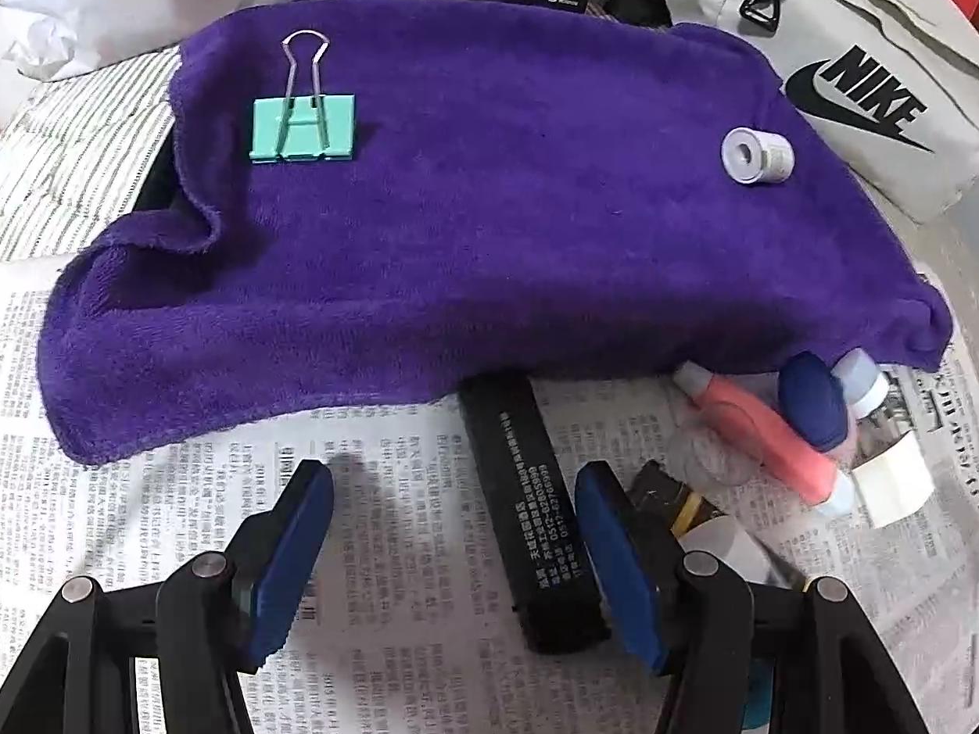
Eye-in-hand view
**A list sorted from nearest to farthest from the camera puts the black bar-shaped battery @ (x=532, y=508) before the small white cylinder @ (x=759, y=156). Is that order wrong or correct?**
correct

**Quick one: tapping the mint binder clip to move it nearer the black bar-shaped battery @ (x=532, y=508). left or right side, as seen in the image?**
left

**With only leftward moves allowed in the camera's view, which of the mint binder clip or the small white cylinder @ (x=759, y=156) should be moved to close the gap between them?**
the small white cylinder

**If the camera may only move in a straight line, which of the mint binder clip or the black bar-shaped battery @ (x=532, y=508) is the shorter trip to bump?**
the black bar-shaped battery

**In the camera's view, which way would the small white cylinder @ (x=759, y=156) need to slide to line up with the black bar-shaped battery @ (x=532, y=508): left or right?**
left

